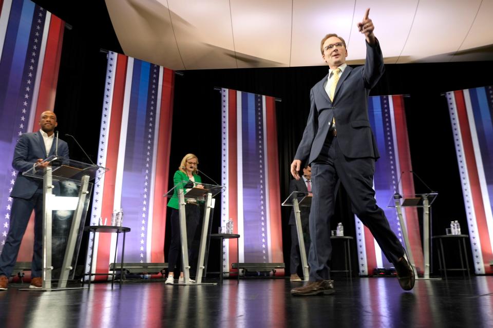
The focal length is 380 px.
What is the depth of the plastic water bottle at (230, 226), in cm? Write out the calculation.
Edge pixels: (230, 218), (229, 233)
Actual size ≈ 17.3 cm
Size in the image = √((230 − 229)² + (233 − 218)²) = 15 px
Depth = focal length × actual size ÷ size in the image = 380 × 17.3 ÷ 15 = 438.3 cm
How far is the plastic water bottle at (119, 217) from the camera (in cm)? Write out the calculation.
Edge pixels: (120, 208), (118, 226)
Actual size ≈ 18.6 cm
Size in the image = √((120 − 118)² + (226 − 208)²) = 18 px
Depth = focal length × actual size ÷ size in the image = 380 × 18.6 ÷ 18 = 392.7 cm
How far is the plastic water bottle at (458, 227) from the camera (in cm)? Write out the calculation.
Edge pixels: (457, 220), (458, 234)
Actual size ≈ 19.7 cm
Size in the image = √((458 − 457)² + (234 − 220)²) = 14 px
Depth = focal length × actual size ÷ size in the image = 380 × 19.7 ÷ 14 = 534.7 cm
